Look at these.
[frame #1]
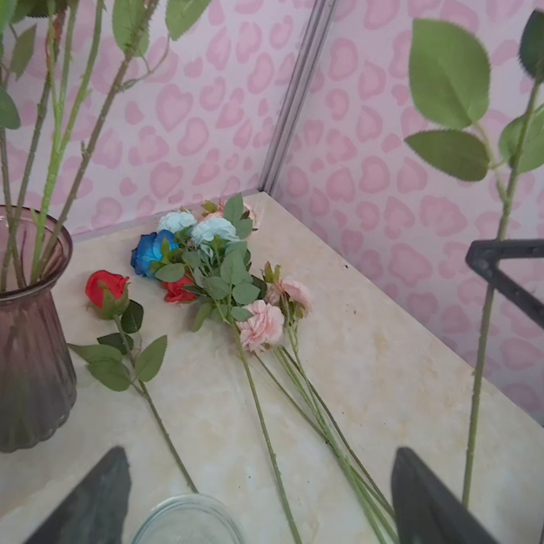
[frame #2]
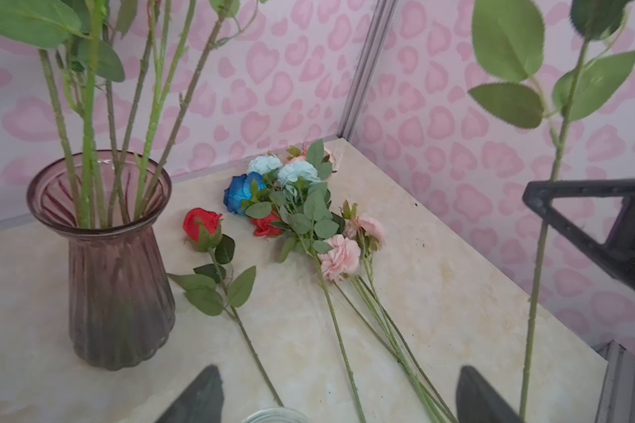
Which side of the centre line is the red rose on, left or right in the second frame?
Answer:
left
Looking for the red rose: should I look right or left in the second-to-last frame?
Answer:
left
